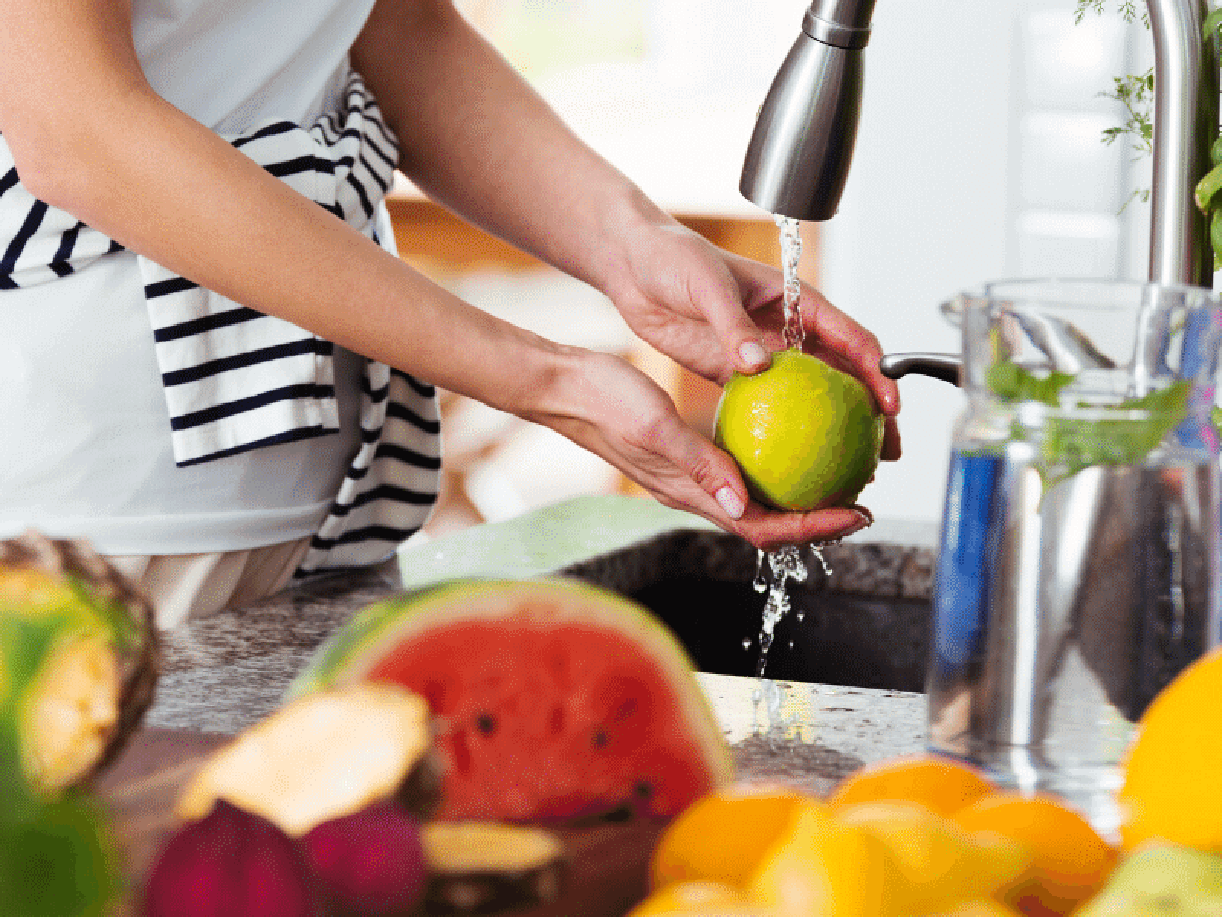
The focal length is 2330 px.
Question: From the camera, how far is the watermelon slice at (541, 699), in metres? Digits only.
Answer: 0.896

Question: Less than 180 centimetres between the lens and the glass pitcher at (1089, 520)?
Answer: yes

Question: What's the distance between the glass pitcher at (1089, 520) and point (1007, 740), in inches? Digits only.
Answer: 4.5

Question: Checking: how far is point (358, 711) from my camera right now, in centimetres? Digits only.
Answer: 84.6

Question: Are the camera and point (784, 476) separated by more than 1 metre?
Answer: yes

